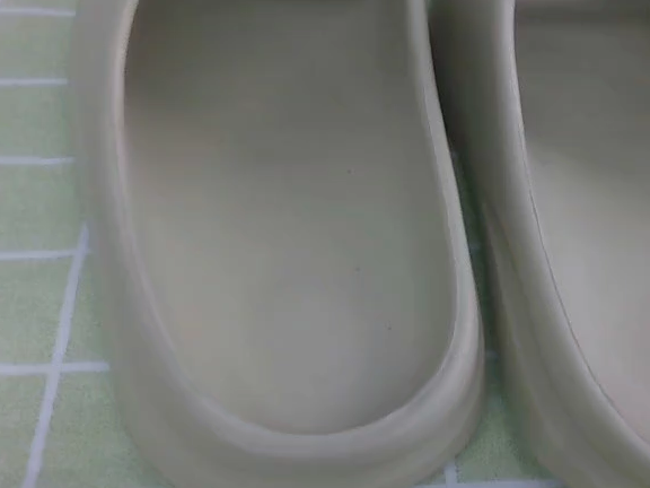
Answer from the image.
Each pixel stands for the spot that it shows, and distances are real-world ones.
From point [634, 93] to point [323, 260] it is 12.4 cm.
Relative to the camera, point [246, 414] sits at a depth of 21.8 cm.
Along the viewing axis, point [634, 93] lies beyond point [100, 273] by 7.1 cm.
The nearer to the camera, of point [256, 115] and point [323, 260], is point [323, 260].
